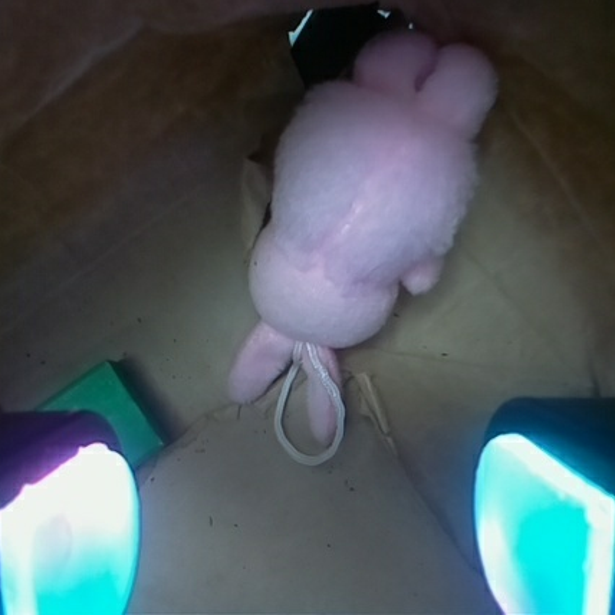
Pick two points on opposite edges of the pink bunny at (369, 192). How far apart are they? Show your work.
True size: about 8.4 cm
Edges: (328, 372), (407, 32)
Size in the image = sqrt((407 - 328)^2 + (372 - 32)^2) = 349 px
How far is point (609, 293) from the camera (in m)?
0.12
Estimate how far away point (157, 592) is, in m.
0.13
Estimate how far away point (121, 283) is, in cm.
15.0
